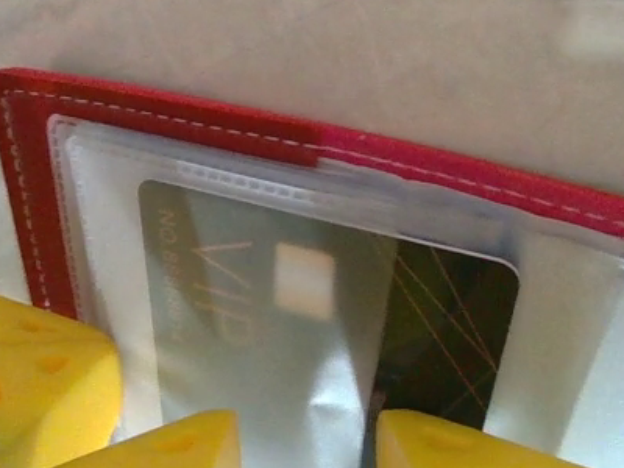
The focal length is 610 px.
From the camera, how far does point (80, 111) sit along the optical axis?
0.318ft

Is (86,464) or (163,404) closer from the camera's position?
(86,464)

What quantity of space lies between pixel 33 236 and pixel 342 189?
0.066 meters

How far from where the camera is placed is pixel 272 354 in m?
0.101

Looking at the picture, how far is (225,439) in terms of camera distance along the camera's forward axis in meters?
0.082

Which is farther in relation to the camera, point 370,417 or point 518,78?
point 370,417

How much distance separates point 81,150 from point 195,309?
3.3 centimetres

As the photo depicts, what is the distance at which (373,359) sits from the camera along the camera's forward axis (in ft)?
0.303

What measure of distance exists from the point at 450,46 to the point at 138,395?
90 millimetres

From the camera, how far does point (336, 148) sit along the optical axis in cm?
8.1

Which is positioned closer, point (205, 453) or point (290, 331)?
point (205, 453)

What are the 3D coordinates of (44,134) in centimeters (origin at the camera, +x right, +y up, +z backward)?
(-4.6, 1.7, -10.3)

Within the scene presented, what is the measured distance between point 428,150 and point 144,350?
0.223ft

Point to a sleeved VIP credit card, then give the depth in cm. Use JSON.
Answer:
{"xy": [278, 286], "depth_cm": 9.4}

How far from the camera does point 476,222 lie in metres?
0.077

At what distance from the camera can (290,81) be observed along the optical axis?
0.082m

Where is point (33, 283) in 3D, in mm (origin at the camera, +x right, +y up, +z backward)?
(-56, -10, -123)

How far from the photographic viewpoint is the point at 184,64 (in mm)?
88
